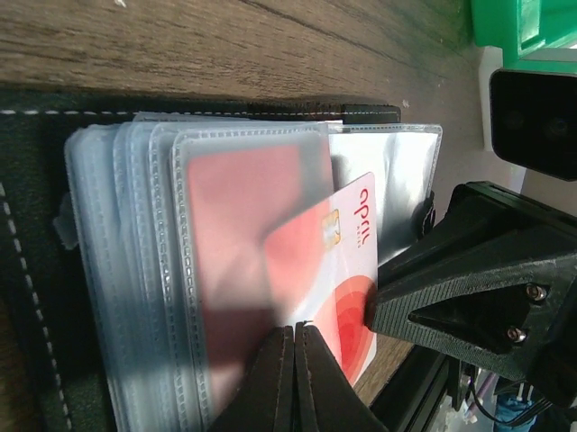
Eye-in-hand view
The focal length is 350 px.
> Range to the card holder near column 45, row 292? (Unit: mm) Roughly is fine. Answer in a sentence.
The distance between the lens and the card holder is 58 millimetres.
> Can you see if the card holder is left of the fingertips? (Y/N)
Y
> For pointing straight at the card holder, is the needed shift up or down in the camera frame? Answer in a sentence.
Aiming the end effector at the card holder requires, in the camera image, a move up.
